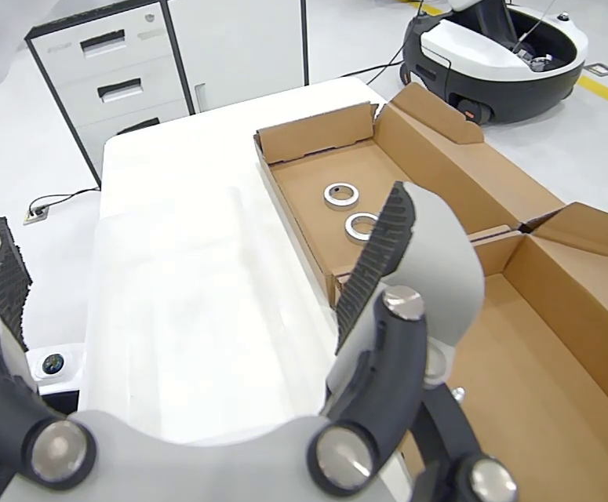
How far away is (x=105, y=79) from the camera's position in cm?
88.7

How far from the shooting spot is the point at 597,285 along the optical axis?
43.0 cm

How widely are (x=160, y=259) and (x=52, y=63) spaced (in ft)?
2.341

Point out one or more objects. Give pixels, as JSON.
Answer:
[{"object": "rings", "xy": [340, 192]}]

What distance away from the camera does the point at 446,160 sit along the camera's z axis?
22.32 inches

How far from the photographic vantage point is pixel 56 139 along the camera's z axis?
6.338 feet

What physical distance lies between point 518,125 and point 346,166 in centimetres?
155.8

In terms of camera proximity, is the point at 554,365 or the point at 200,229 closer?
the point at 554,365

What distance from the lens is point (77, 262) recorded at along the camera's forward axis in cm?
129.9

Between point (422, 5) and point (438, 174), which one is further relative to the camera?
point (422, 5)

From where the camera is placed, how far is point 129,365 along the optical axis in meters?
0.430

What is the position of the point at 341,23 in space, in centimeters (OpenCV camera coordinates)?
(30.0, -177.6, 288.5)

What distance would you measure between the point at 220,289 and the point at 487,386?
30.3 cm

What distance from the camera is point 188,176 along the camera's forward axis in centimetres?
66.0

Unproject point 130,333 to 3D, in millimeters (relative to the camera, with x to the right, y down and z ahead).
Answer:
(-219, 107, 456)

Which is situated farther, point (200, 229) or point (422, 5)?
point (422, 5)

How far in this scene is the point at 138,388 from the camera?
1.358 ft

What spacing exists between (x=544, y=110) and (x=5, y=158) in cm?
281.2
